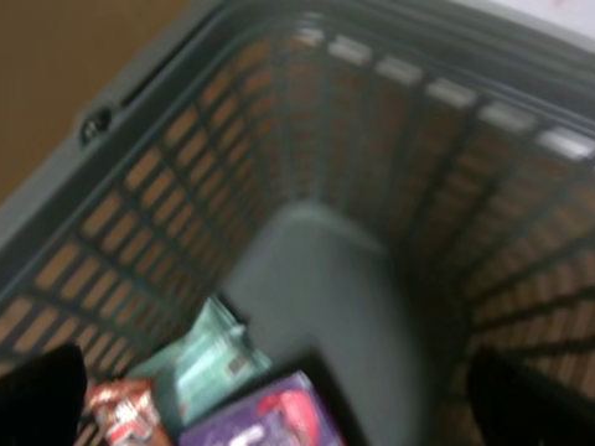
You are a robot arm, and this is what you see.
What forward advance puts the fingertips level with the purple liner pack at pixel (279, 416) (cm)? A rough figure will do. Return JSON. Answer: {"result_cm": 15}
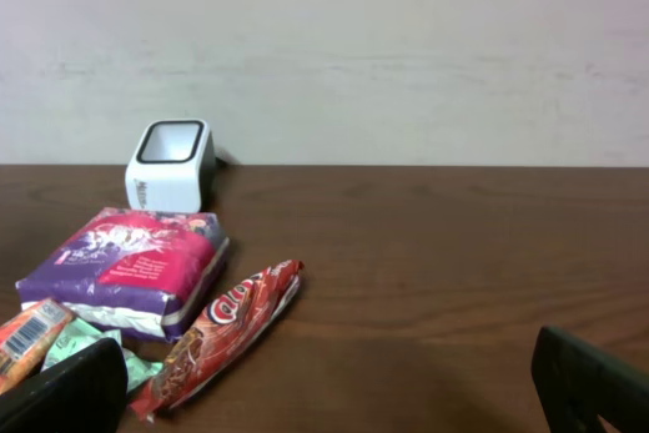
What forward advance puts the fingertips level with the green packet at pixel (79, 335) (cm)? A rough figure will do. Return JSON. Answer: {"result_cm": 15}
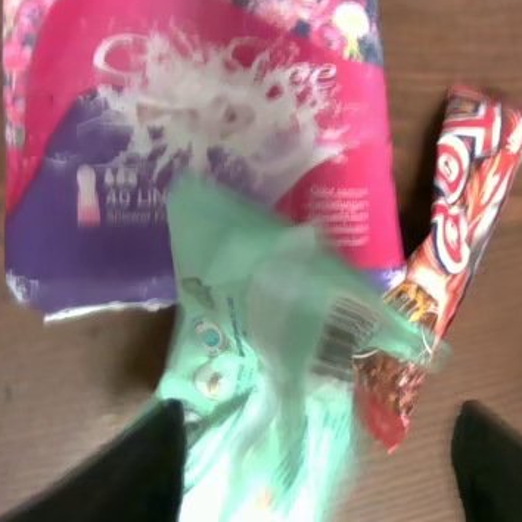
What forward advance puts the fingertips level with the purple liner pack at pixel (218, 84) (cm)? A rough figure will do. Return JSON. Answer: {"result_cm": 9}
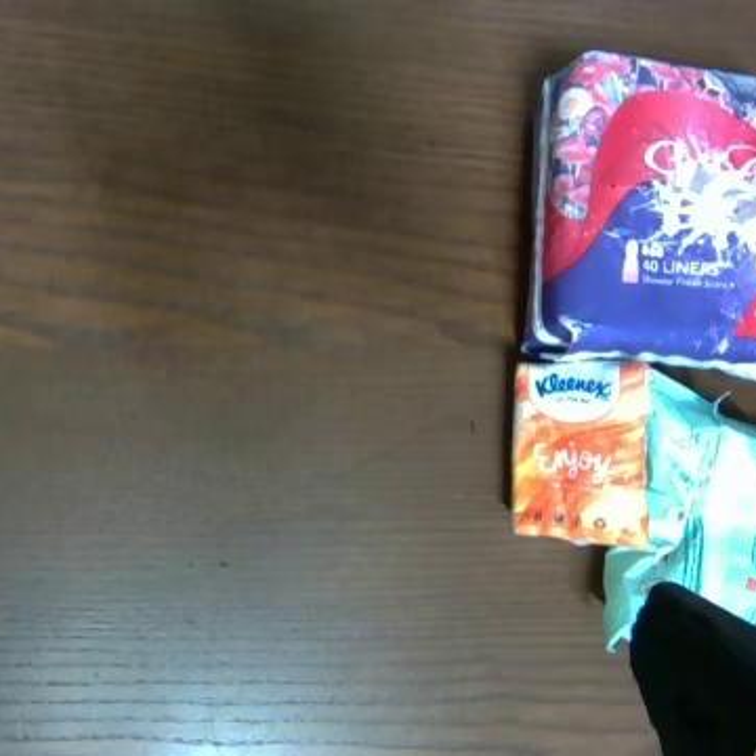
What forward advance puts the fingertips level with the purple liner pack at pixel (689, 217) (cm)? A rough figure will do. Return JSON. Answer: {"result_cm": 19}
